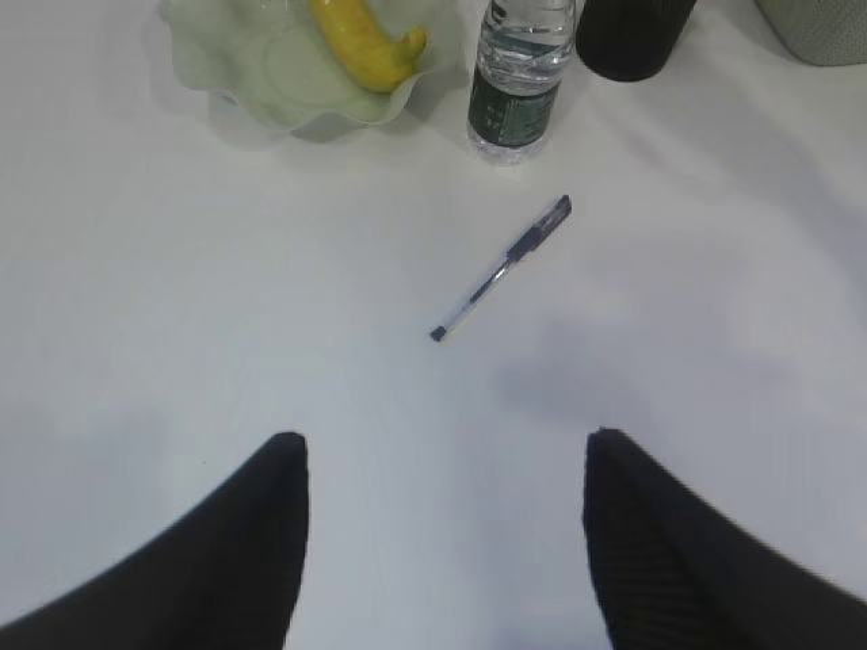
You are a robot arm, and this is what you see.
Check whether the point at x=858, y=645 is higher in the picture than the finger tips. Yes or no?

No.

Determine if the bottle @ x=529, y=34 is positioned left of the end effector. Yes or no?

No

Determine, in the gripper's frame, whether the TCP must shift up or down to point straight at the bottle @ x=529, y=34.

You'd move up.

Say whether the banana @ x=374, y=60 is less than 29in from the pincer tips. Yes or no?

Yes

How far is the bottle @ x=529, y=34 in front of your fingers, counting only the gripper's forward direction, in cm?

Estimated 33.3cm.

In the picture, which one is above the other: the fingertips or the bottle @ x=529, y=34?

In the picture, the bottle @ x=529, y=34 is above the fingertips.

